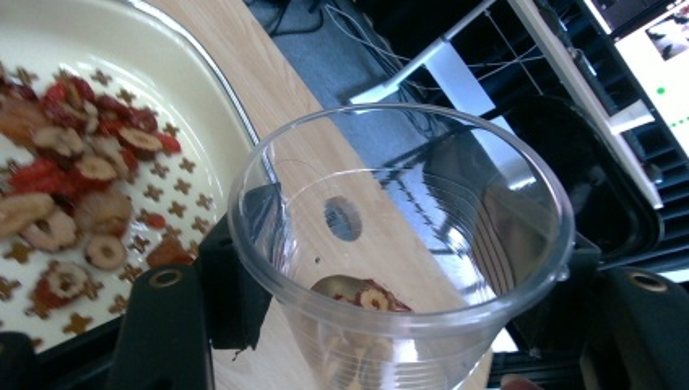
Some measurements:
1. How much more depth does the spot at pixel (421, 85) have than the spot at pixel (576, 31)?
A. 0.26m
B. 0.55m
B.
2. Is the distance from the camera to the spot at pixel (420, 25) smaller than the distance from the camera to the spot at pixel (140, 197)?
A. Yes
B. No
B.
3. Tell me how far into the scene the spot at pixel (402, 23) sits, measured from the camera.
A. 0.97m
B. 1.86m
B.
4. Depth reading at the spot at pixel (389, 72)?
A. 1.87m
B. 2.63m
A.
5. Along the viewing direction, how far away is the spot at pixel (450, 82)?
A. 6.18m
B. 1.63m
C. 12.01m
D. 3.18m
B.
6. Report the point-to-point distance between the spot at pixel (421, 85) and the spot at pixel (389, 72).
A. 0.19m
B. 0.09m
A.
